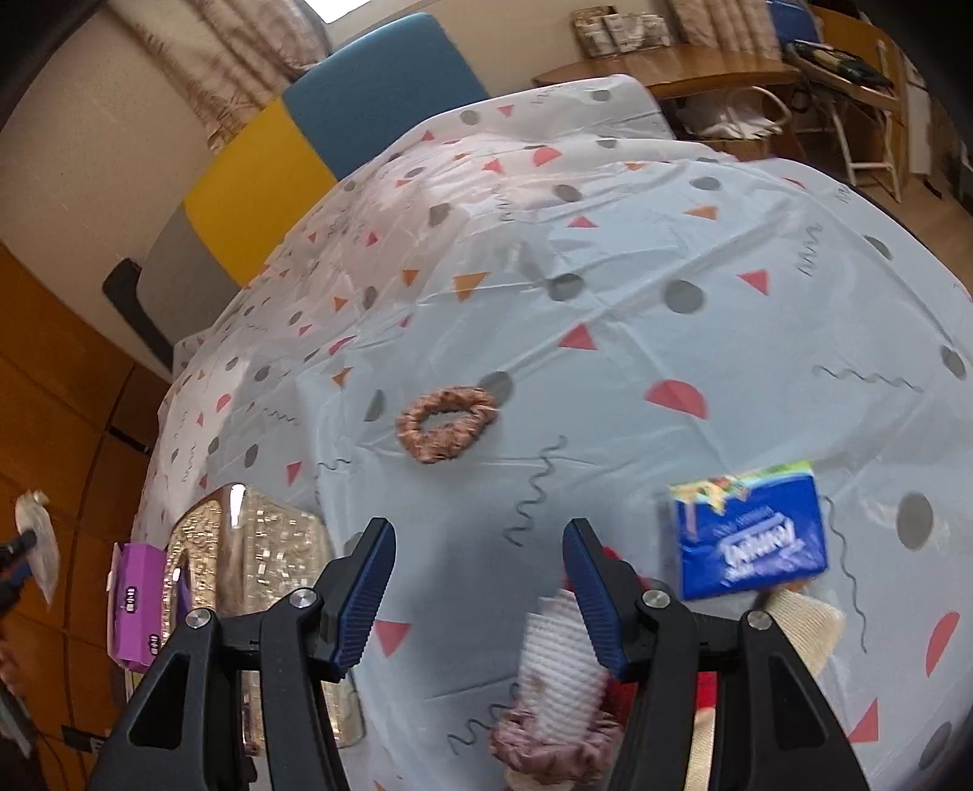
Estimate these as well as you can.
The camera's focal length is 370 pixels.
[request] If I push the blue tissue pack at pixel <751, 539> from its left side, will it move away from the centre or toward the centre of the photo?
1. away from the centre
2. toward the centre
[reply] 1
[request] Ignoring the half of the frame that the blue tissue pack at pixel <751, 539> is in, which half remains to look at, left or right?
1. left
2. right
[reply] 1
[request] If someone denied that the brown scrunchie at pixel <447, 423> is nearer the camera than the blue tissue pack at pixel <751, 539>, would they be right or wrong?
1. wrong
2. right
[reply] 2
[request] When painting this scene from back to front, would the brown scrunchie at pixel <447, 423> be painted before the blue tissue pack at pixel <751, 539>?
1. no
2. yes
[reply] 2
